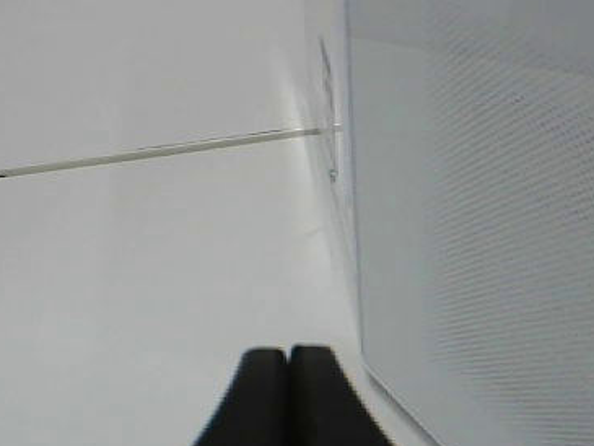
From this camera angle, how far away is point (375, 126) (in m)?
0.27

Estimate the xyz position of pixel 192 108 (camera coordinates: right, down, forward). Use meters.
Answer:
(-0.077, -0.085, 0.592)

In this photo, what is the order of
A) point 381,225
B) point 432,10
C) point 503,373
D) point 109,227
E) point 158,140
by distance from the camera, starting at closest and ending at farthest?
point 432,10 < point 503,373 < point 381,225 < point 109,227 < point 158,140

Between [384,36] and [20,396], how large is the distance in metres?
0.25

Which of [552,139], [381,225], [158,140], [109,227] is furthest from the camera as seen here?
[158,140]

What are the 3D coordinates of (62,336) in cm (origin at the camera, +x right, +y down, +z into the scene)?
(-12.0, 5.8, 41.4)

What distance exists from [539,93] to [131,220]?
329 mm

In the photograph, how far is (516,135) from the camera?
0.708 ft

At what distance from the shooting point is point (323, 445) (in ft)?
0.29

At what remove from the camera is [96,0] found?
75.7 cm

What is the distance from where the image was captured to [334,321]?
40.2 centimetres

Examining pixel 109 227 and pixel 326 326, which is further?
pixel 109 227

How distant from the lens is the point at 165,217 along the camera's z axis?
1.598 ft

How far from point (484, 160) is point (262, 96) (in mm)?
379

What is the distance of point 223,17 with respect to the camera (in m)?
0.70

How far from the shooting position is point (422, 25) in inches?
9.13

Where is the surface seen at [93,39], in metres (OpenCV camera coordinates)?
(-0.177, -0.159, 0.693)

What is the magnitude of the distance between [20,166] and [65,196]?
59mm

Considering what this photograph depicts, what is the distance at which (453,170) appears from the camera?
0.25m

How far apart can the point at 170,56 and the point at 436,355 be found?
43.1 cm

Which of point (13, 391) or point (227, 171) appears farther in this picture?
point (227, 171)

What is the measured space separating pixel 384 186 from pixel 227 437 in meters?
0.20

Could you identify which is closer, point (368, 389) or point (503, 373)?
point (503, 373)
